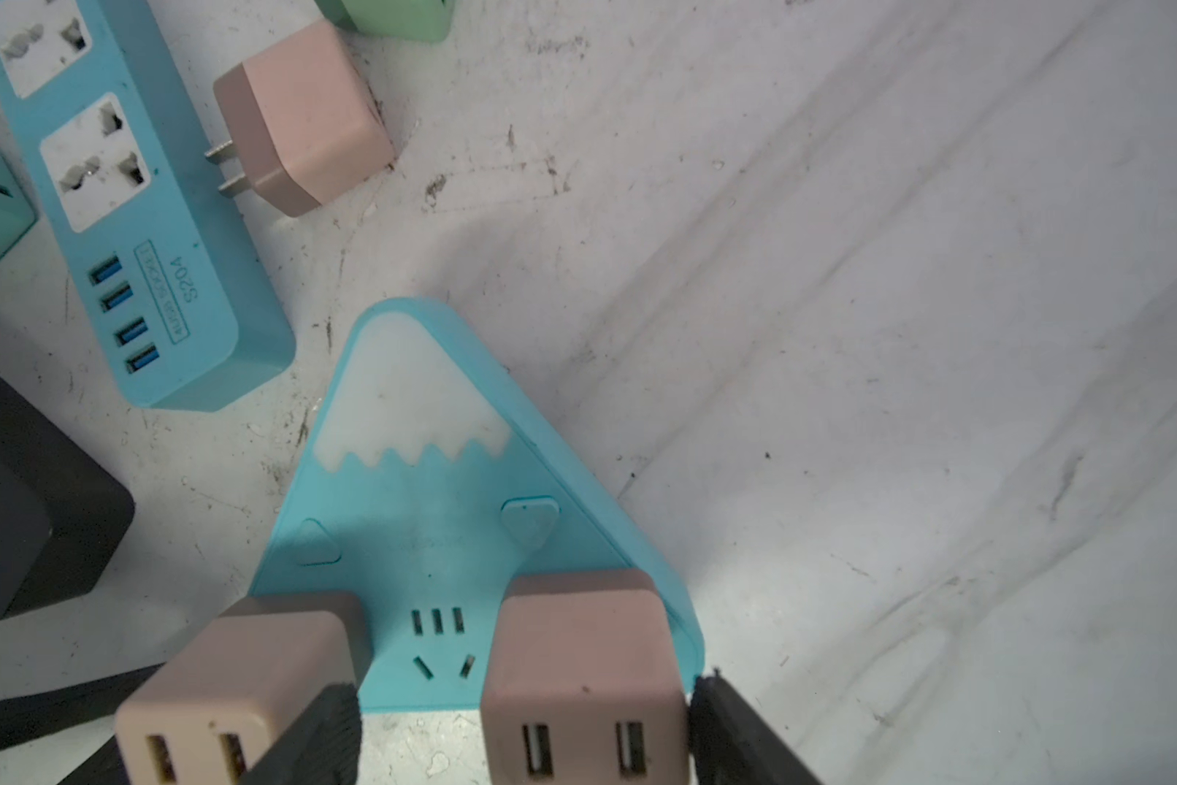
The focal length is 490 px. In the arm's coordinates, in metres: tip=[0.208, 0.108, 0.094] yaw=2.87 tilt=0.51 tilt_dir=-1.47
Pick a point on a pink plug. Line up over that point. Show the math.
Pink plug: at (585, 683)
Where the gripper would land: (513, 703)
Offset right in the picture ≈ 0.013 m
Offset up in the picture ≈ 0.004 m
Picture right, in the arm's axes = (cos(yaw), sin(yaw)) = (cos(2.87), sin(2.87)) = (-0.963, 0.268)
Picture up, in the arm's axes = (-sin(yaw), cos(yaw)) = (-0.268, -0.963)
Move = offset right * picture right + offset up * picture up = 0.013 * (-0.963, 0.268) + 0.004 * (-0.268, -0.963) = (-0.014, 0.000) m
Goal = tip + move = (0.208, 0.108) + (-0.014, 0.000) = (0.194, 0.108) m
Distance to move = sqrt((-0.014)^2 + 0.000^2) = 0.014 m
Already lined up (within 0.02 m)? 0.014 < 0.02, so yes
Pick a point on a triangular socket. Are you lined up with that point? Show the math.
Triangular socket: at (432, 524)
Where the gripper would land: (513, 703)
Offset right in the picture ≈ -0.030 m
Offset up in the picture ≈ 0.024 m
Picture right, in the arm's axes = (cos(yaw), sin(yaw)) = (cos(2.87), sin(2.87)) = (-0.963, 0.268)
Picture up, in the arm's axes = (-sin(yaw), cos(yaw)) = (-0.268, -0.963)
Move = offset right * picture right + offset up * picture up = -0.030 * (-0.963, 0.268) + 0.024 * (-0.268, -0.963) = (0.022, -0.031) m
Goal = tip + move = (0.208, 0.108) + (0.022, -0.031) = (0.230, 0.077) m
Distance to move = sqrt(0.022^2 + (-0.031)^2) = 0.038 m
Lined up (within 0.02 m)? 0.038 >= 0.02, so no
